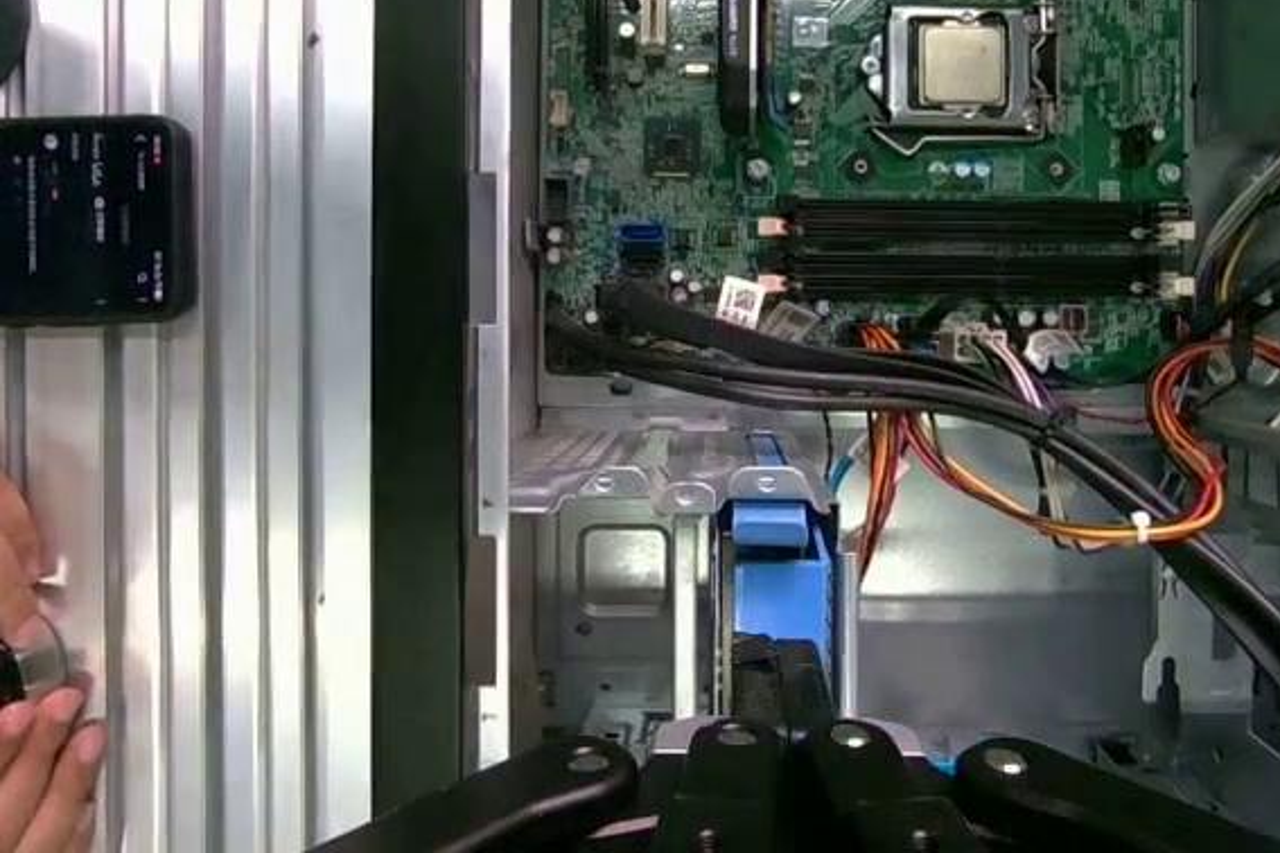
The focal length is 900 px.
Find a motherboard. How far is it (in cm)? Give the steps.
Location: (904, 64)
Edges: (547, 76), (1184, 76)
Span in the image = 1184 - 547 = 637 px
Actual span ≈ 24.3 cm
Depth = focal length × actual span / span in the image = 900 × 24.3 / 637 = 34.3 cm
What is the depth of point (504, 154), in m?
0.188
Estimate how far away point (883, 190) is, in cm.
33.8
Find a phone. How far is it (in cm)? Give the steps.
Location: (93, 215)
Edges: (99, 116), (99, 323)
Span in the image = 323 - 116 = 207 px
Actual span ≈ 8.0 cm
Depth = focal length × actual span / span in the image = 900 × 8.0 / 207 = 34.8 cm
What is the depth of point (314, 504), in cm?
35.6
